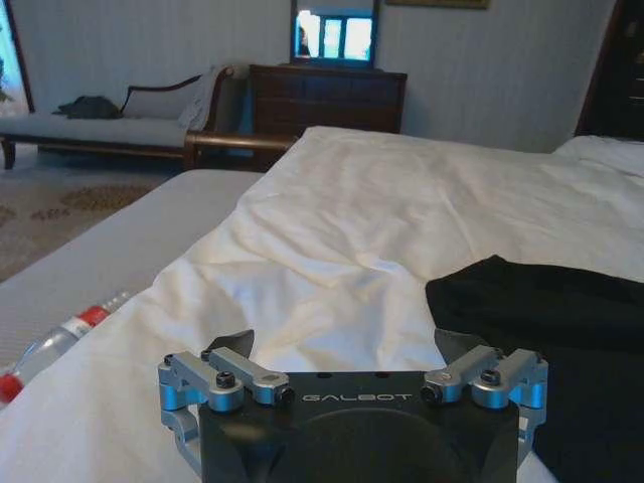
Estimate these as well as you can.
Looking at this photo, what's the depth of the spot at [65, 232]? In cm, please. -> 205.0 centimeters.
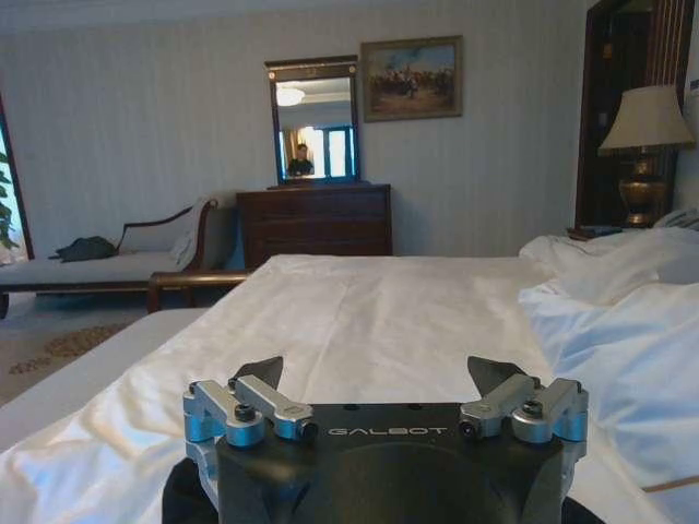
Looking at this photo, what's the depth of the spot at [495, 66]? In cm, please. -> 332.2 centimeters.
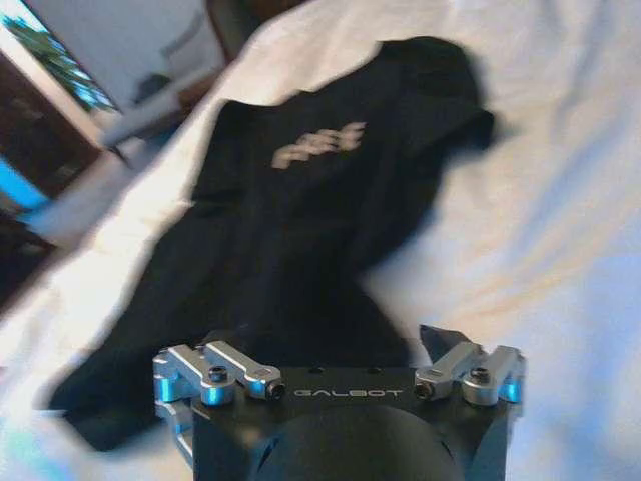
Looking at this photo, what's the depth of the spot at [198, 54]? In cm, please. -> 350.7 centimeters.
